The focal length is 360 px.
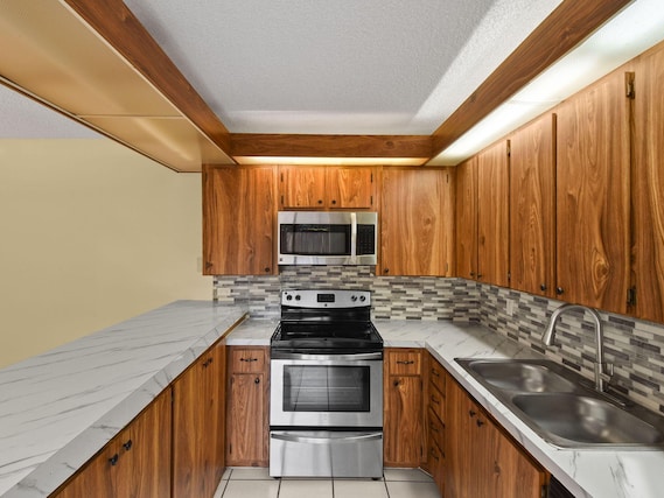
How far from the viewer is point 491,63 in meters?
1.70

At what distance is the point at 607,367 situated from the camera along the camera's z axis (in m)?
1.59

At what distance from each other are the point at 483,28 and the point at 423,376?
1.95m

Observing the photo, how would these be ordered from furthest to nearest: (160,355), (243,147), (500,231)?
(243,147) > (500,231) > (160,355)

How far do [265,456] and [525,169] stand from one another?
7.58 ft

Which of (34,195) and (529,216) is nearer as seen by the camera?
(529,216)

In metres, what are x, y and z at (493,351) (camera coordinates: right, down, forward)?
(0.93, 0.60, 2.12)

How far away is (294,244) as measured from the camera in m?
2.64

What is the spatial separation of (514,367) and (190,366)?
1.65 metres

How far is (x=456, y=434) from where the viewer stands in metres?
1.88

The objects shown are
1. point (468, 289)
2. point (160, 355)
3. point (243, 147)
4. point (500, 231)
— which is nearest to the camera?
point (160, 355)

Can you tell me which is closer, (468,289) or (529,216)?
(529,216)

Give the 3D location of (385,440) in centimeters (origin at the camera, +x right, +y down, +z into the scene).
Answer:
(35, 126, 238)

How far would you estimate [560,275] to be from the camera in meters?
1.50

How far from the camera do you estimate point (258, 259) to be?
2.70m

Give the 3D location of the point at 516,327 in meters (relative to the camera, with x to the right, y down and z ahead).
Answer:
(1.18, 0.50, 2.36)

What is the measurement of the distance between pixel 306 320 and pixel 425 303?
100 cm

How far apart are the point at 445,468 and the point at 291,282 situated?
5.43ft

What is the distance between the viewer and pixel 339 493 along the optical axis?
2189 mm

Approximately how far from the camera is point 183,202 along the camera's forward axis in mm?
3058

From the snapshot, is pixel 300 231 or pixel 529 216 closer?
pixel 529 216

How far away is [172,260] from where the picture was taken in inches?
120

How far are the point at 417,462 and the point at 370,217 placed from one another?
169 cm
